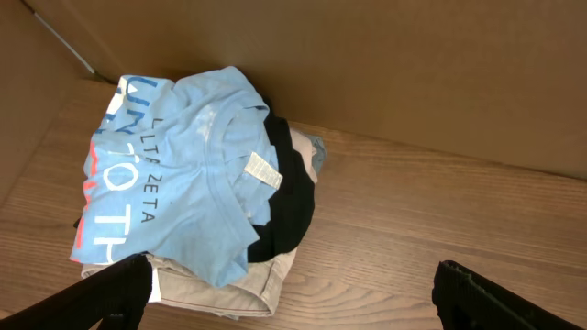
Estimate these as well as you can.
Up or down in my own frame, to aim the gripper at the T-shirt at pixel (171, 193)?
Down
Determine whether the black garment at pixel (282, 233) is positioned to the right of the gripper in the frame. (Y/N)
N
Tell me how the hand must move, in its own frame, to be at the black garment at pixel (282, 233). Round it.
Left: 1 cm / down: 16 cm / forward: 21 cm
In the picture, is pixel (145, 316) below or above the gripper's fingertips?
Below
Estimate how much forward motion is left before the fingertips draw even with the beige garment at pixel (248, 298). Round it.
19 cm
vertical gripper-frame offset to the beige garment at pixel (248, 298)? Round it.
Down: 24 cm
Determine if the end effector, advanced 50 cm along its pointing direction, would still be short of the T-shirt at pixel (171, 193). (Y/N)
N
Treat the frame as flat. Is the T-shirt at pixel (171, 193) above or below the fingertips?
Above
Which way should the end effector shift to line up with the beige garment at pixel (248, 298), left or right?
Left
